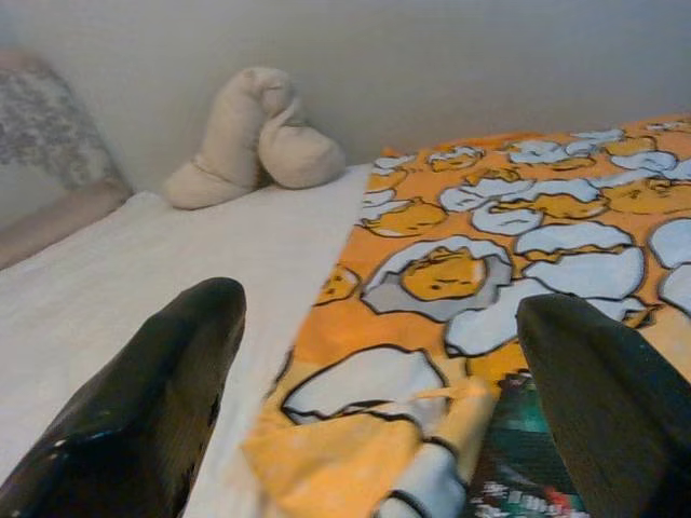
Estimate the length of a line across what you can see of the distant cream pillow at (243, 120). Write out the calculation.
True span: about 27.2 cm
Opposite edges: (235, 74), (256, 187)
Span in the image = sqrt((256 - 235)^2 + (187 - 74)^2) = 115 px
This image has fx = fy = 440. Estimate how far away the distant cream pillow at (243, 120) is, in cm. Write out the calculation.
Depth = focal length * true span / span in the image = 440 * 27.2 / 115 = 104.1 cm
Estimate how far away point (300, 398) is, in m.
0.386
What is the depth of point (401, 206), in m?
0.794
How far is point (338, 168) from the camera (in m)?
1.071
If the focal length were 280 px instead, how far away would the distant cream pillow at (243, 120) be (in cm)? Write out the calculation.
Depth = focal length * true span / span in the image = 280 * 27.2 / 115 = 66.2 cm
